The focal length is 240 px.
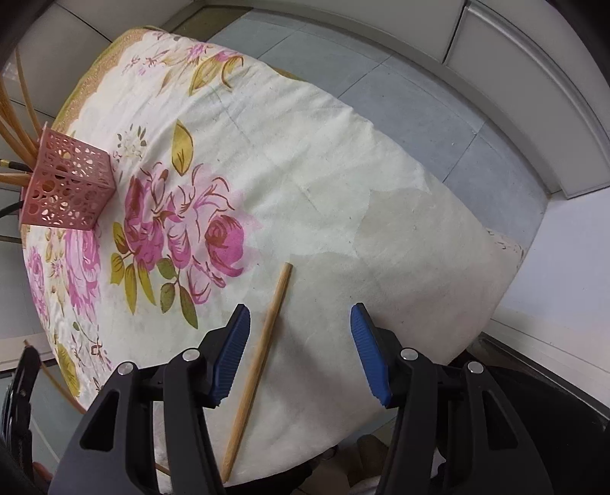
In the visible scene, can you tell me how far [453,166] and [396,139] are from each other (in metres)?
0.14

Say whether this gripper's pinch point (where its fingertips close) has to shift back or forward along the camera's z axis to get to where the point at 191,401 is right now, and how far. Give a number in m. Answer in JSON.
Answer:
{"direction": "back", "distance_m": 0.078}

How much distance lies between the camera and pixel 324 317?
0.432ft

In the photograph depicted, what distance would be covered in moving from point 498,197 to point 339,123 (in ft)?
1.61

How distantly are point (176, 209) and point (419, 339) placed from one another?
0.19 meters

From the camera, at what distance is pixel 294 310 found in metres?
0.14

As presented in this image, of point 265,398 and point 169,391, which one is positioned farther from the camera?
point 265,398

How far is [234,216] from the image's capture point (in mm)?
146

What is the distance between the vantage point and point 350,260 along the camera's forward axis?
129 millimetres

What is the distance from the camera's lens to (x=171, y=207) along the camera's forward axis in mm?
159

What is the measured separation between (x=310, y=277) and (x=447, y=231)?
8.6cm

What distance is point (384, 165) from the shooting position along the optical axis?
12.6 centimetres

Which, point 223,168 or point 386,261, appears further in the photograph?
point 223,168

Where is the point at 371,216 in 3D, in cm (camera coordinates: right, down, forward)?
(3.9, -2.0, 12.7)

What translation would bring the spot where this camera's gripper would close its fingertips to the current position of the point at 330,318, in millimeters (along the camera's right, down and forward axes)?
(16, 2, 2)

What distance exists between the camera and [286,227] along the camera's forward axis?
13.8 centimetres

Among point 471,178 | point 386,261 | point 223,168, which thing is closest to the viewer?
point 386,261

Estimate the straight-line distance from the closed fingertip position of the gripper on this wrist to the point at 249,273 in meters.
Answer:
0.04

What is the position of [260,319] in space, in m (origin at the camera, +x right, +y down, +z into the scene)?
(-0.025, 0.042, 0.140)

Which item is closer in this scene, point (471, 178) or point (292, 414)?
point (292, 414)

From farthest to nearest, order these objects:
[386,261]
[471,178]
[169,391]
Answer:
[471,178], [386,261], [169,391]

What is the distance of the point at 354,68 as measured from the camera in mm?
448

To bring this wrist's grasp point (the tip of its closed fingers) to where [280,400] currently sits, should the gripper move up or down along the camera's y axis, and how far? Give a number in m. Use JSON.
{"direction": "down", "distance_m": 0.064}

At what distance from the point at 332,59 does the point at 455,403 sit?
27.06 inches

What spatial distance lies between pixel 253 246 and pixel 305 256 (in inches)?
1.29

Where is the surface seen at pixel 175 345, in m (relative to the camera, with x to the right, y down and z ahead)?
(-0.098, 0.073, 0.155)

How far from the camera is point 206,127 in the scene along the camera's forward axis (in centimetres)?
15.4
